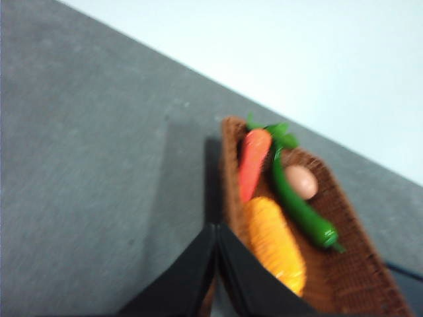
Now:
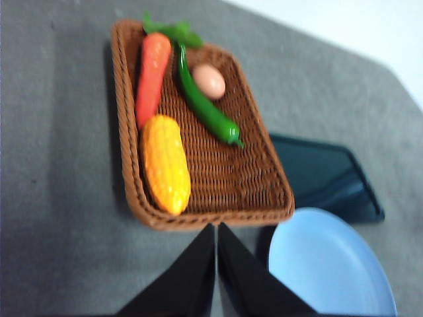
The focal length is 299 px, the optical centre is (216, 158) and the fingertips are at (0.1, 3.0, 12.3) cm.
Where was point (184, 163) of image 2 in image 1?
[292, 246]
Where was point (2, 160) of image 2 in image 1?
[107, 215]
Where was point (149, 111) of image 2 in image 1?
[248, 194]
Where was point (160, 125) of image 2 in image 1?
[263, 205]
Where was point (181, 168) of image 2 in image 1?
[293, 250]
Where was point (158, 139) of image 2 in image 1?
[265, 217]
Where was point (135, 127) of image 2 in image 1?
[239, 201]
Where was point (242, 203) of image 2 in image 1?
out of view
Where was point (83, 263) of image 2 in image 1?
out of view
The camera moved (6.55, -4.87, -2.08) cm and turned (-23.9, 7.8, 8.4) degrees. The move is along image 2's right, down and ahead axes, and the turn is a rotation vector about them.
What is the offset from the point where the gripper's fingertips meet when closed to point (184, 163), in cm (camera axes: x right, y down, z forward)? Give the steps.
Same point in image 1: (292, 246)
Lens distortion: small
Corrected for the turn = (292, 246) rotated by (23.9, -7.8, -8.4) degrees = (250, 110)
Disparity in x = 250 - 184 = 66 px
Pixels from centre = 250 - 216 = 34 px
Depth = (focal length * move right - pixels from centre * move ahead) / disparity = (299 * 6.55 - 34 * (-2.08)) / 66 = (1958.45 - (-70.72)) / 66 = 2029.17 / 66 = 30.7 cm
Right of the camera = (x - centre x) * depth / focal length = (184 - 216) * 30.7 / 299 = -3.3 cm
Down from the camera = (y - centre y) * depth / focal length = (163 - 158) * 30.7 / 299 = 0.5 cm
From the fingertips = (right, down, depth) - fingertips = (-3.3, 0.5, 30.7) - (0.1, 3.0, 12.3) = (-3.4, -2.5, 18.4) cm
Between the fingers? no
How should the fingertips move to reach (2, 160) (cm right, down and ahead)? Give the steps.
Same point in image 1: (107, 215)
Lens distortion: small
Corrected for the turn = (107, 215) rotated by (23.9, -7.8, -8.4) degrees = (59, 108)
Disparity in x = 59 - 2 = 57 px
Pixels from centre = 59 - 216 = -157 px
Depth = (focal length * move right - pixels from centre * move ahead) / disparity = (299 * 6.55 - (-157) * (-2.08)) / 57 = (1958.45 - 326.56) / 57 = 1631.89 / 57 = 28.6 cm
Right of the camera ≈ -20.3 cm
Down from the camera ≈ 0.2 cm
From the fingertips = (right, down, depth) - fingertips = (-20.3, 0.2, 28.6) - (0.1, 3.0, 12.3) = (-20.4, -2.8, 16.3) cm
Between the fingers? no
